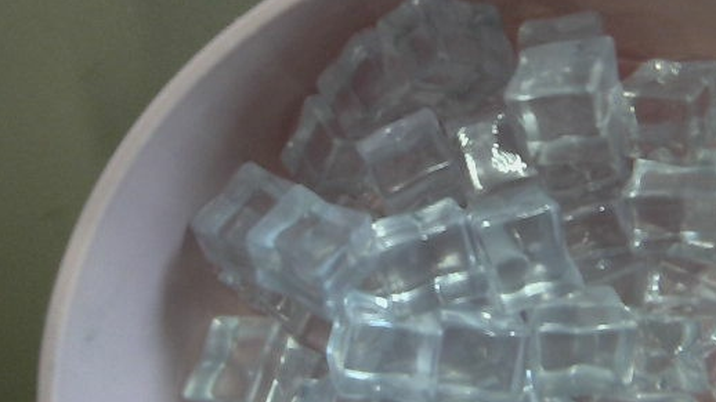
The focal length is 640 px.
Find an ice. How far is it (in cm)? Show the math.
Pixel: (249, 373)
Edge pixels: (205, 345), (293, 398)
Apparent span = sqrt((293 - 205)^2 + (398 - 345)^2) = 103 px
Physical span ≈ 2.8 cm
Distance = focal length * physical span / apparent span = 640 * 2.8 / 103 = 17.4 cm
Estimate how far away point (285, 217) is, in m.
0.155
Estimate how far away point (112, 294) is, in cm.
13.3
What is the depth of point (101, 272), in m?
0.125
